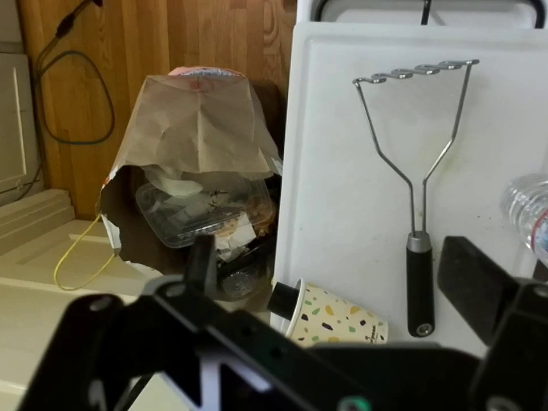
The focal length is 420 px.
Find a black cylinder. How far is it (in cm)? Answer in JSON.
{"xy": [283, 300], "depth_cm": 49.6}
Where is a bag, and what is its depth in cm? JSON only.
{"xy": [198, 131], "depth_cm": 69.1}
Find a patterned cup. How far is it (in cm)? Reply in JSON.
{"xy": [342, 314], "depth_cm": 50.3}
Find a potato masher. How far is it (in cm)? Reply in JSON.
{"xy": [419, 241], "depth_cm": 45.0}
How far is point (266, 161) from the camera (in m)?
0.68
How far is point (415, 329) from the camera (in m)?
0.47
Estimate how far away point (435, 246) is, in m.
0.47
